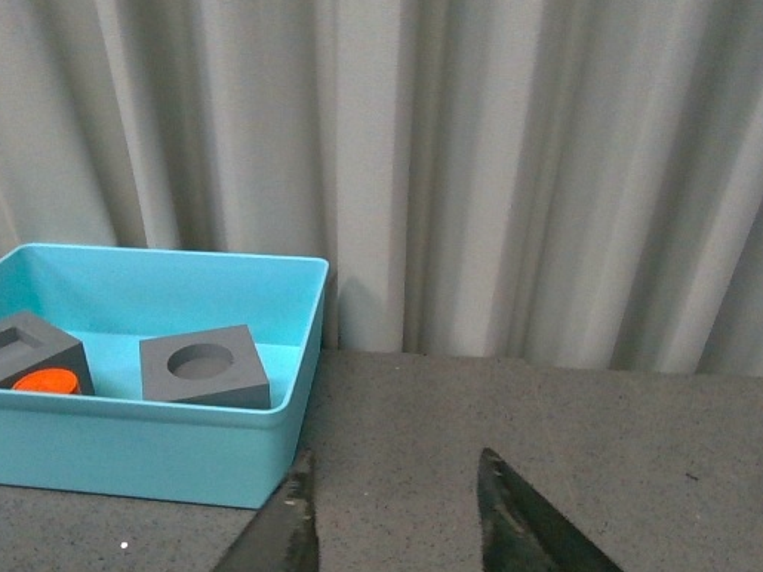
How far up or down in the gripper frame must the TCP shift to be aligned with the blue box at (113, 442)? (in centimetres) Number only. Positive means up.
-20.1

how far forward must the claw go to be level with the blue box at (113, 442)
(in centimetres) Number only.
23.7

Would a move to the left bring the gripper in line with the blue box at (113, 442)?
Yes

